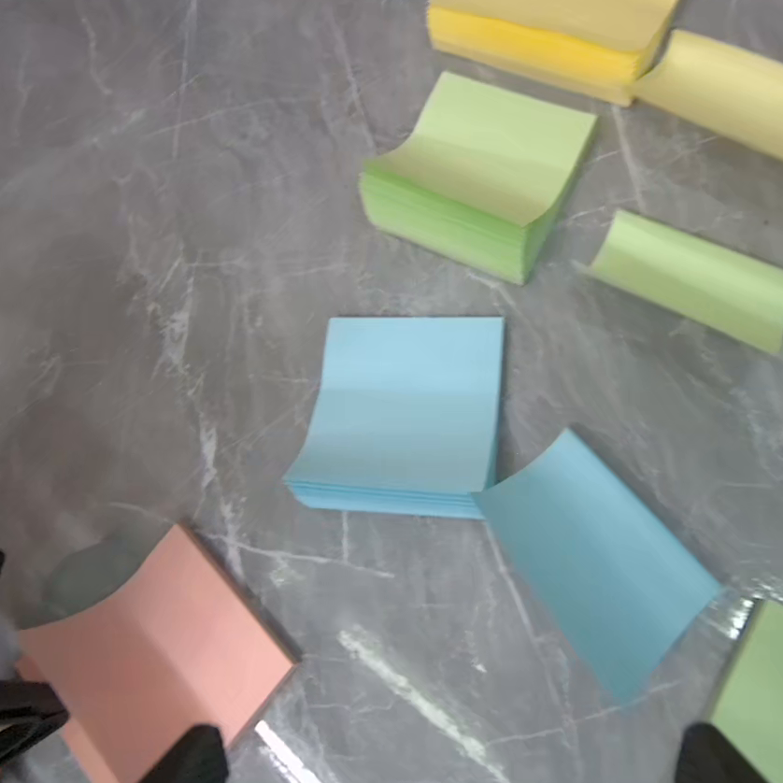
[request] From the camera's view, would pushing the pink page at (163, 660) on its right side make it slide toward the blue page at (598, 559)?
[reply] No.
[request] Scanning this image right to left, as in Arabic, would you reach the blue page at (598, 559) before or after the centre?
[reply] Before.
